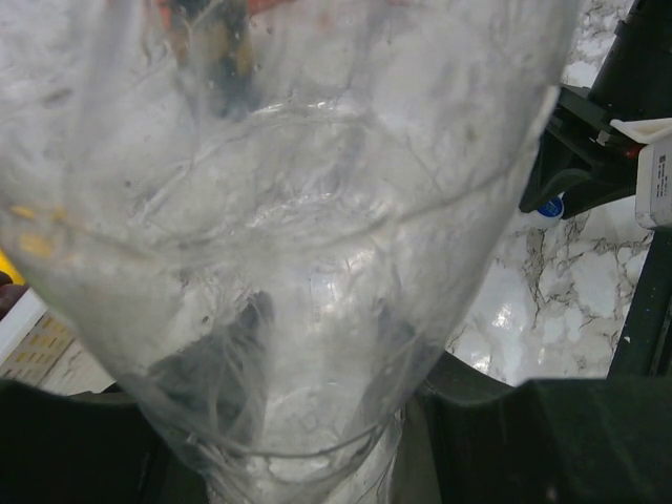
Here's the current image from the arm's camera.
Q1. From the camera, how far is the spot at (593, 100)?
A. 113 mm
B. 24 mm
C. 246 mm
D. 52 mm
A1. C

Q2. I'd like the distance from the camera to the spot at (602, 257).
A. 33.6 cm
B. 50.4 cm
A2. A

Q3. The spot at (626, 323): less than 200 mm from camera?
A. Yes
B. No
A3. B

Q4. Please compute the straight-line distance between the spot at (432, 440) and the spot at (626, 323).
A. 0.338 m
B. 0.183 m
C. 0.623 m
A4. A

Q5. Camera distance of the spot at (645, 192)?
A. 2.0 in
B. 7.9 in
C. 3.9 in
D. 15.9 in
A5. B

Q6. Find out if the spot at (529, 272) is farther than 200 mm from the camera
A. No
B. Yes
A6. B

